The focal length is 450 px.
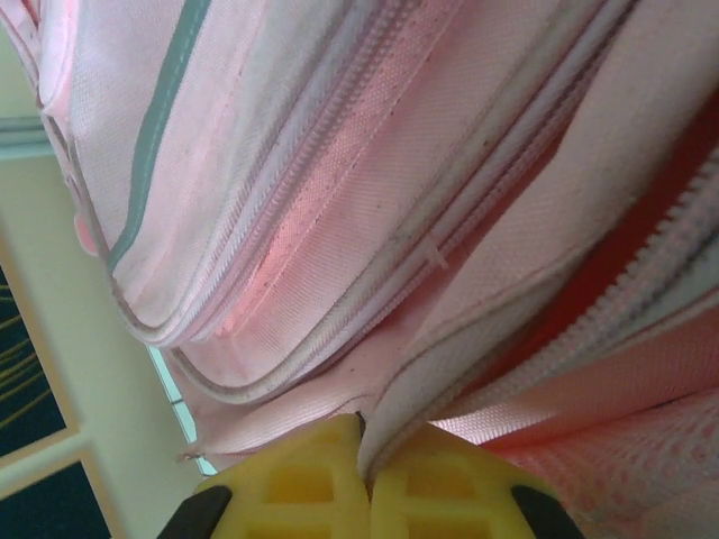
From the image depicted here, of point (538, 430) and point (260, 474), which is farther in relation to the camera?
point (538, 430)

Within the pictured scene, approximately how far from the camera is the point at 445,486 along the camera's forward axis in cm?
6.8

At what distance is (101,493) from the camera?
1.798 ft

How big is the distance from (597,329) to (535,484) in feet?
0.082

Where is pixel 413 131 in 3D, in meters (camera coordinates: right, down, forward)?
(0.012, -0.031, 0.097)

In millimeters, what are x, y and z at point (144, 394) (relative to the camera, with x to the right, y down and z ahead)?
(-291, 163, 597)

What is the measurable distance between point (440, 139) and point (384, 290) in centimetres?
3.7

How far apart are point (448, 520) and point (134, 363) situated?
25.06 inches

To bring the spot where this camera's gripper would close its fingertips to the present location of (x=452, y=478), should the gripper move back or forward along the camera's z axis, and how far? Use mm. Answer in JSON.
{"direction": "back", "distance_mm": 25}

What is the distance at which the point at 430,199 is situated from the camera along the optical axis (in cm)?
9.4

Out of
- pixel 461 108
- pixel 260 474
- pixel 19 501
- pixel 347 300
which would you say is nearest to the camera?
pixel 260 474

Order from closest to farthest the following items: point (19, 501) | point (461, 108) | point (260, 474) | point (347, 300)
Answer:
point (260, 474)
point (461, 108)
point (347, 300)
point (19, 501)

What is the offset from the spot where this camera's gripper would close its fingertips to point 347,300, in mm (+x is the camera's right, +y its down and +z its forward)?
(-5, -28, 20)

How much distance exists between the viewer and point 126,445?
1.878 feet

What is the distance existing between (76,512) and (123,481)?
5.5 centimetres

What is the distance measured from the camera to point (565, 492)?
3.69 inches

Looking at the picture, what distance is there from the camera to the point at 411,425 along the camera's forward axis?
2.82 inches

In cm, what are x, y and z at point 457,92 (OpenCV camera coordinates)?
(2.0, -3.6, 8.8)

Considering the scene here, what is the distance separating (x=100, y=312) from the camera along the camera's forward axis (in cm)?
60.1

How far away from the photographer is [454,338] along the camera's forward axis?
0.074 metres

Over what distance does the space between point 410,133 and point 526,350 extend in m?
0.052

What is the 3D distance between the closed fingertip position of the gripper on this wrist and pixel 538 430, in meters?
0.037

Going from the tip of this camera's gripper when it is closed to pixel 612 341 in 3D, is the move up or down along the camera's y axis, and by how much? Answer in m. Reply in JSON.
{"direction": "up", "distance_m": 0.024}

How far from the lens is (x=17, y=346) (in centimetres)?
55.2

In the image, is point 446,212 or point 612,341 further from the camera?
point 446,212

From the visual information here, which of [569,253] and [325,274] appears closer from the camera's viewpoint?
[569,253]
